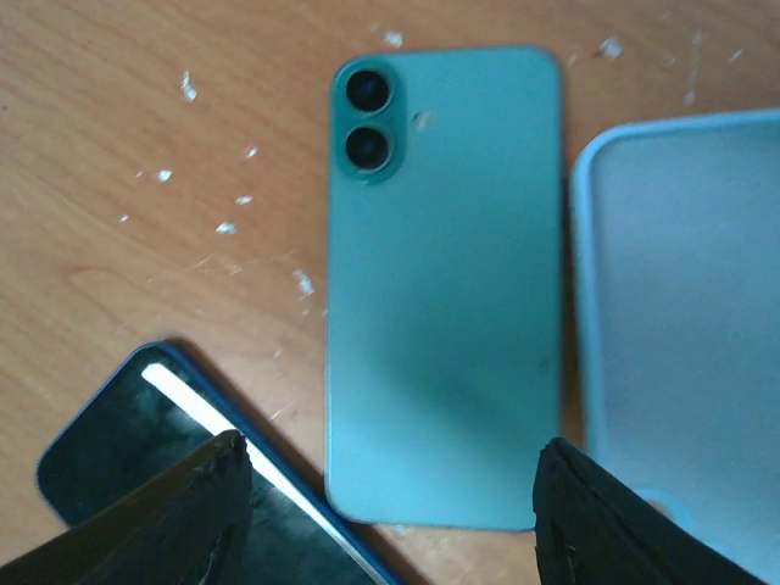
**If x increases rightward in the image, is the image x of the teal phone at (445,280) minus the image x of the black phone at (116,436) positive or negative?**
positive

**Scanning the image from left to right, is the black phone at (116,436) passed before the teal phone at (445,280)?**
yes

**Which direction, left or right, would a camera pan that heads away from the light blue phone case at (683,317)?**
left

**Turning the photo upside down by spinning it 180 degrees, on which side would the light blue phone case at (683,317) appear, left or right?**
left

